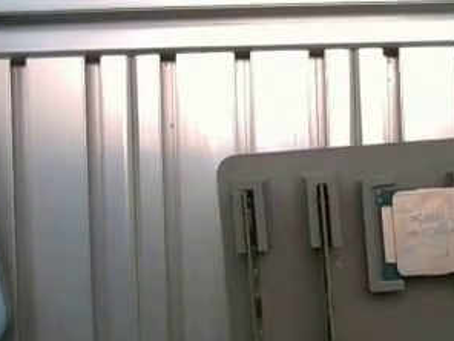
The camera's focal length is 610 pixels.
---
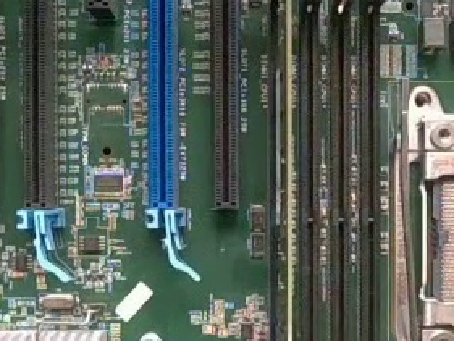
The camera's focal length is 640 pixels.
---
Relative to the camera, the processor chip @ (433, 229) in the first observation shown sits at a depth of 29.2 cm.
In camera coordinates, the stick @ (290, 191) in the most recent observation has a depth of 21.2 cm.
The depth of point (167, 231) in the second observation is 20.0 cm.
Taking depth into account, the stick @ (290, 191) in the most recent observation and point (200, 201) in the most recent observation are 3.0 cm apart.
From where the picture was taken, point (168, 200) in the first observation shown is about 33.1 cm away.
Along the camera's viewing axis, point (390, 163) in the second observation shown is 21.6 cm out.
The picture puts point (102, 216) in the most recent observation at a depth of 21.7 cm.
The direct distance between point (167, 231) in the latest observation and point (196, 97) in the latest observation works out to 4.8 cm.
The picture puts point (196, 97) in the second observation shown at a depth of 21.9 cm.
